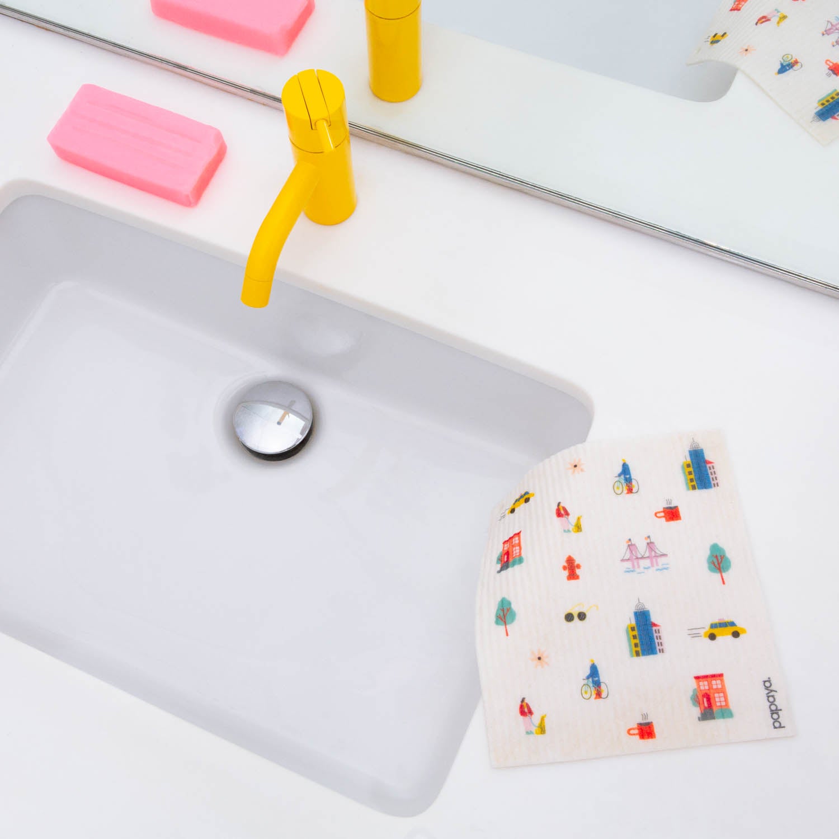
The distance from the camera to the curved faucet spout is 71.7 centimeters.
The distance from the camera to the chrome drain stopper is 88.5 centimeters.
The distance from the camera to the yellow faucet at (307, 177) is 74.3 centimeters.
